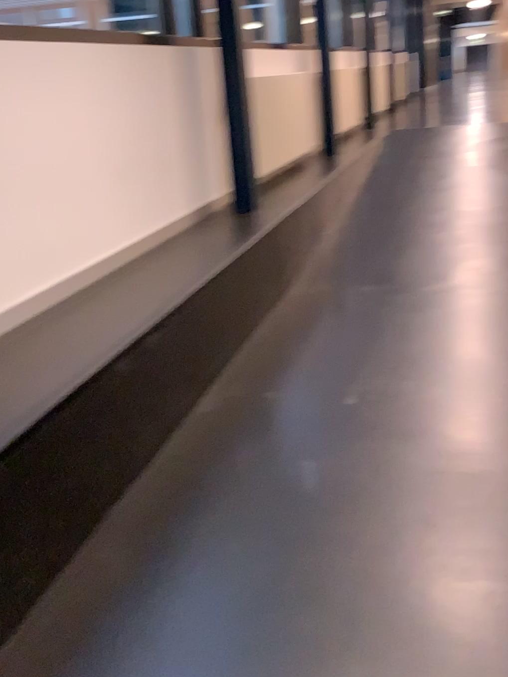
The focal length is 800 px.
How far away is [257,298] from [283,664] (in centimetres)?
298

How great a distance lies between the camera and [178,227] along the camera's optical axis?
188 inches

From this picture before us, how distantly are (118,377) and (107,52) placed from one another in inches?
72.7

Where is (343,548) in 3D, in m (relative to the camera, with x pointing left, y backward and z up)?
(-0.26, -2.36, -0.61)

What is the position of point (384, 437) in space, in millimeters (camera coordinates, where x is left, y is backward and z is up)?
(-492, -3013, -369)

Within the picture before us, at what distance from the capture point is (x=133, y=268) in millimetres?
3857

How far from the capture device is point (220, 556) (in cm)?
238

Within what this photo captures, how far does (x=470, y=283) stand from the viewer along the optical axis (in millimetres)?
4687

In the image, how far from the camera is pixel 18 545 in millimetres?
2270

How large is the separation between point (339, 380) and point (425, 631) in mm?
1668

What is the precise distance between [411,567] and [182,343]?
1.64m

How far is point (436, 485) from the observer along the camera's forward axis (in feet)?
8.67

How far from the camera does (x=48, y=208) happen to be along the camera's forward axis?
345 centimetres

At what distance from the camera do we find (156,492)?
276 centimetres

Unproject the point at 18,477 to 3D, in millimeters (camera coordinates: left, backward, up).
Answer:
(648, -2255, -381)

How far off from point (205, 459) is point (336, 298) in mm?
1938

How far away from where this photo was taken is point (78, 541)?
257 cm

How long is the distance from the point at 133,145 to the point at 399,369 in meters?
1.87
